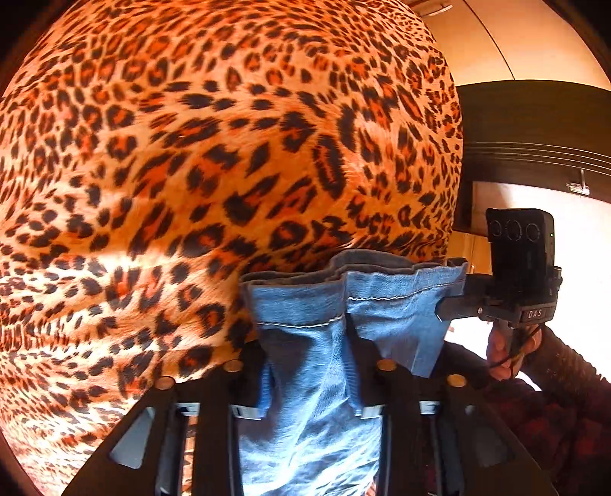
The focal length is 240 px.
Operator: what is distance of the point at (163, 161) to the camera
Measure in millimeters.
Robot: About 71mm.
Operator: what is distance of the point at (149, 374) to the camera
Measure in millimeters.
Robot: About 81mm.
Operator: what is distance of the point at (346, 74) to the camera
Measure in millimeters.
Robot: About 98mm.
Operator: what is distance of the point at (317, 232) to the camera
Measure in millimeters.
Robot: About 112mm.
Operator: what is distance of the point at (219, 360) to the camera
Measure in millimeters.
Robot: About 99mm.
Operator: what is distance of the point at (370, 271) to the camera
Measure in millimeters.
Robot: About 116mm.
